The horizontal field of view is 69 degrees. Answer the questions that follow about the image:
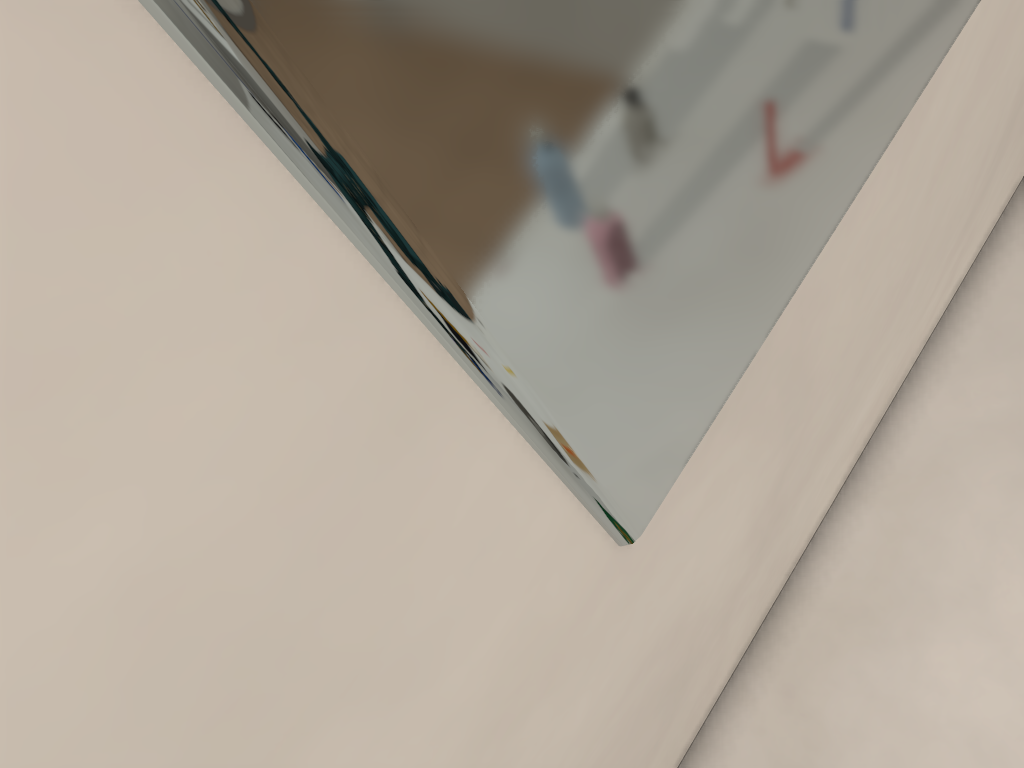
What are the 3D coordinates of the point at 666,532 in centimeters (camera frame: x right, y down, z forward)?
(8.1, 7.8, 38.8)

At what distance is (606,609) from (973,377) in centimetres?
81.6

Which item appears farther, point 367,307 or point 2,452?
point 367,307

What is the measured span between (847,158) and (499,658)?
0.26m

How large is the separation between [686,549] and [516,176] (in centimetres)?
33.5

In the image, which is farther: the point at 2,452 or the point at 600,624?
the point at 600,624

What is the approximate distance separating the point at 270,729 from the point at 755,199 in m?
0.23

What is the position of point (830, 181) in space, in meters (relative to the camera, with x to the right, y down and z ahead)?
(0.139, -0.089, 0.324)

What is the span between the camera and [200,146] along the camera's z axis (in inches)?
4.13

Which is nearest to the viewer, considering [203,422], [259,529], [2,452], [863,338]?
[2,452]

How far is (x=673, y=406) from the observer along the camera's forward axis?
291mm

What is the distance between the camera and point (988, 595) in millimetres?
850

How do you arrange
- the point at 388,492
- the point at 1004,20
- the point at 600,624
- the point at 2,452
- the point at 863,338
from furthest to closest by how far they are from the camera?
the point at 863,338 > the point at 1004,20 > the point at 600,624 > the point at 388,492 > the point at 2,452

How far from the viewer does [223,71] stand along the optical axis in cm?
10.1

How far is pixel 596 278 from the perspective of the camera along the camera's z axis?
0.651 ft

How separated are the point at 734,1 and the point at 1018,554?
0.90m

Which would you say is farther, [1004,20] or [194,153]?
[1004,20]

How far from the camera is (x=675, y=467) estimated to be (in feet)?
1.08

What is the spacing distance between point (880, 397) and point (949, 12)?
585mm

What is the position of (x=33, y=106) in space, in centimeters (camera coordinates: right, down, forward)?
(-5.6, -3.3, 8.7)

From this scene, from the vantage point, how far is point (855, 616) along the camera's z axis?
0.89m

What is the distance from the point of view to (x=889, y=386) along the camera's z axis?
34.84 inches

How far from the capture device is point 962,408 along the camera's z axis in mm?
944
